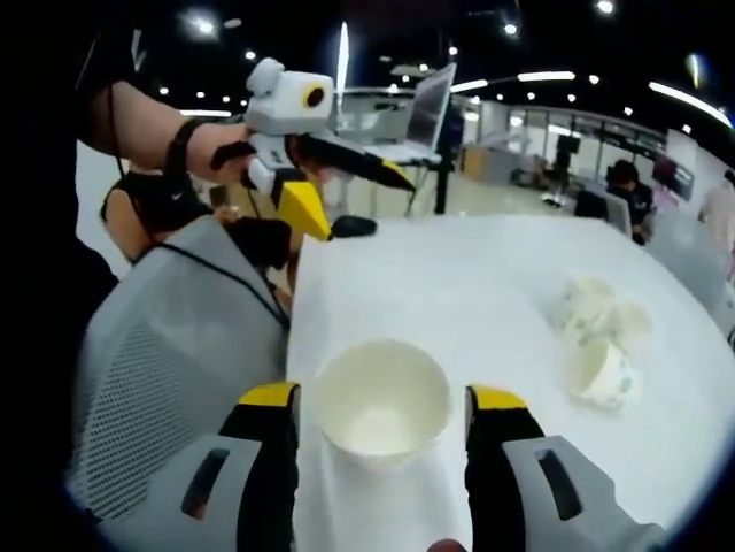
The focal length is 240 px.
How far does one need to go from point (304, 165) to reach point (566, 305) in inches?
14.13

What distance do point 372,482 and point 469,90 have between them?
623.1cm

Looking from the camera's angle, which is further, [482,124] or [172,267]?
[482,124]

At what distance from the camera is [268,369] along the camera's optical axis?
230 mm

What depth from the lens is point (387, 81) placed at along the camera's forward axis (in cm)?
434.5

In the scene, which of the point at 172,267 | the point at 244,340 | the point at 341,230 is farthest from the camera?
the point at 341,230

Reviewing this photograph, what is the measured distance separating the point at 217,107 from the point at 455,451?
22.994 ft

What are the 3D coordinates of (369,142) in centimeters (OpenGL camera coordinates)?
(-26.3, 333.7, -522.2)

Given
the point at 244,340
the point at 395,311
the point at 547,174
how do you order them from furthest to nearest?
the point at 547,174
the point at 395,311
the point at 244,340

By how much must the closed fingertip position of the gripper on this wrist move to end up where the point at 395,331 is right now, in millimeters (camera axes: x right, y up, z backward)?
(7, -5, -152)

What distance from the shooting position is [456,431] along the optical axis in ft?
0.58

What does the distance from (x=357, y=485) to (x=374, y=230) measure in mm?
453

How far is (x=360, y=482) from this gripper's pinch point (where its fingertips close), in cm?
10.6

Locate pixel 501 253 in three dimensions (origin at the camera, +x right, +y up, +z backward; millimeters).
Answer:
(242, 53, -443)

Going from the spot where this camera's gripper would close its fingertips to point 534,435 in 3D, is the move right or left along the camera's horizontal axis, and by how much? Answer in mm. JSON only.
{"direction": "right", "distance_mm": 41}

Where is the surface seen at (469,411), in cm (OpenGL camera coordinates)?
(3.8, -5.6, -8.9)

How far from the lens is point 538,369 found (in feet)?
0.72

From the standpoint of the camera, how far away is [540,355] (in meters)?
0.24

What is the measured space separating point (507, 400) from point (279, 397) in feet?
0.31

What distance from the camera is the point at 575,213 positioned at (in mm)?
3167

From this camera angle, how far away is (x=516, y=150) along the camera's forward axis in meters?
4.16

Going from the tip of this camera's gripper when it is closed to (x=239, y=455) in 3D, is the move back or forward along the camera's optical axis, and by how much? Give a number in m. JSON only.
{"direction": "back", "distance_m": 0.078}

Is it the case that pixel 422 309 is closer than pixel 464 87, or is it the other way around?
pixel 422 309

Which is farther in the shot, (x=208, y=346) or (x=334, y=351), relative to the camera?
(x=334, y=351)

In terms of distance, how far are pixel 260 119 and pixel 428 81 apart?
62.2 centimetres

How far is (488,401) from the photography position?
8.4cm

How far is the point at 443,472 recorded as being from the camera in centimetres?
14.5
